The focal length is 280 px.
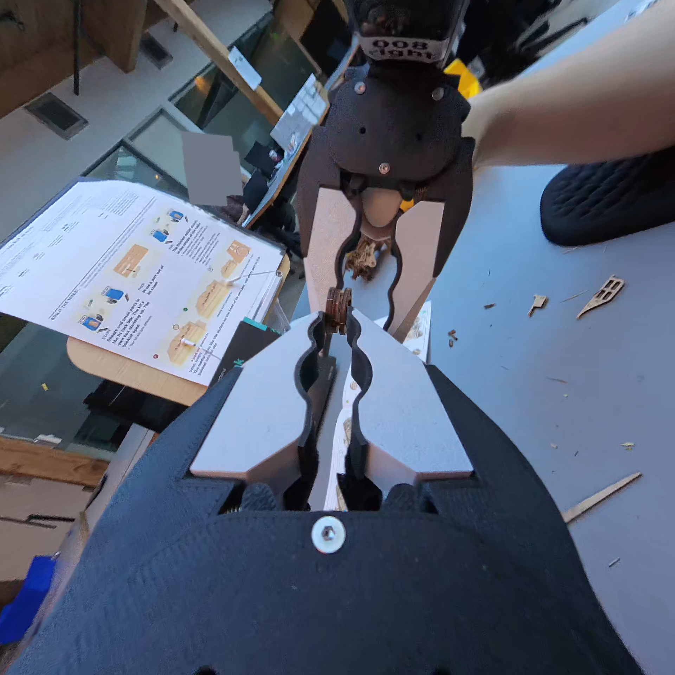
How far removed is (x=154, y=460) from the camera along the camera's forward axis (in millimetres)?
67

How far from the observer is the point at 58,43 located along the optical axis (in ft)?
11.364

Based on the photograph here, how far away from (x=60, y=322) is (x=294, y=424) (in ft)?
1.600

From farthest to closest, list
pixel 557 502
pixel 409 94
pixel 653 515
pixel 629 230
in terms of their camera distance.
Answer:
pixel 629 230 > pixel 557 502 > pixel 653 515 > pixel 409 94

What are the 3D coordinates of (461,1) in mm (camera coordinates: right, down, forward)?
(38, -102, 86)

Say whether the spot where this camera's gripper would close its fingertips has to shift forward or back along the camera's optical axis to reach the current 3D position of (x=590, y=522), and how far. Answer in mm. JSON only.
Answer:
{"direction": "forward", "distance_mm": 41}

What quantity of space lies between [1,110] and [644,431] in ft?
17.860

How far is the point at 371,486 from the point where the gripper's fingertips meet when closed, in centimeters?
25.3

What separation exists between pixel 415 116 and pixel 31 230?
640 millimetres

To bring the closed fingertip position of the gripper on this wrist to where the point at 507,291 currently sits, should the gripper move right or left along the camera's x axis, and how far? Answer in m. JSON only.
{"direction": "right", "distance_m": 0.197}

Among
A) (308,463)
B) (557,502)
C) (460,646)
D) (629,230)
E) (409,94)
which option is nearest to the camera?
(460,646)

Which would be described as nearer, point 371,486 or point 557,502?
point 557,502

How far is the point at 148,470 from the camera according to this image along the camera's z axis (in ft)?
0.212

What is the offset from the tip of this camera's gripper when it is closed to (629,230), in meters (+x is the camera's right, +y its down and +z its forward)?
(0.270, -0.085, 0.108)

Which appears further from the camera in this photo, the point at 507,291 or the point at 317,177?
the point at 507,291

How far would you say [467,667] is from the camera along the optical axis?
0.037 m

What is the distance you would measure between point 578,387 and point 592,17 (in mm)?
2667

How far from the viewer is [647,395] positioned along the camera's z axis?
205mm

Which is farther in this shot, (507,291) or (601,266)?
(507,291)

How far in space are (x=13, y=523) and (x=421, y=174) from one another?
4.828 meters

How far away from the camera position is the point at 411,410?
3.11 inches

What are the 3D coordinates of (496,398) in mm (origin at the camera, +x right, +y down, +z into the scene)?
(157, 60, 279)

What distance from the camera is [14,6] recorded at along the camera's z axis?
2804mm

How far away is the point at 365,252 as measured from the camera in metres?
0.532

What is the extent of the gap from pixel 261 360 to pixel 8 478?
9.245 ft

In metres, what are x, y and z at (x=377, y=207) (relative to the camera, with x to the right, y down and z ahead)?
(0.026, -0.087, 0.190)

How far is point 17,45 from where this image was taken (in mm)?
3068
